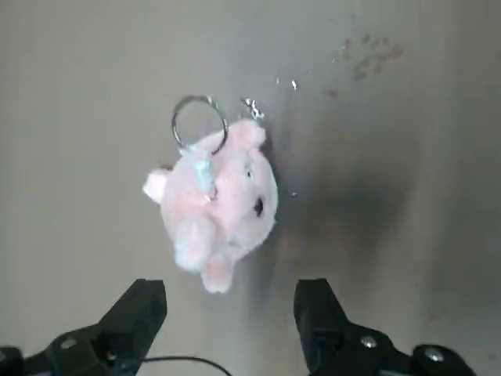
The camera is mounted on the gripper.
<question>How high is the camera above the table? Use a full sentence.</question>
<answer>The lens's height over the table is 9.0 inches.</answer>
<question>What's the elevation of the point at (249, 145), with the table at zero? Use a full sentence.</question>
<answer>Relative to the table, the height of the point at (249, 145) is 1.8 inches.</answer>
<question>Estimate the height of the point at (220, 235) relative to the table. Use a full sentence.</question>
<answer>Relative to the table, the height of the point at (220, 235) is 2.9 inches.</answer>
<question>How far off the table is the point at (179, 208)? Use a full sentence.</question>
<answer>Measured up from the table, the point at (179, 208) is at 2.9 inches.</answer>
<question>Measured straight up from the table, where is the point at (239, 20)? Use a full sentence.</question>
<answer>Relative to the table, the height of the point at (239, 20) is 0.0 inches.</answer>
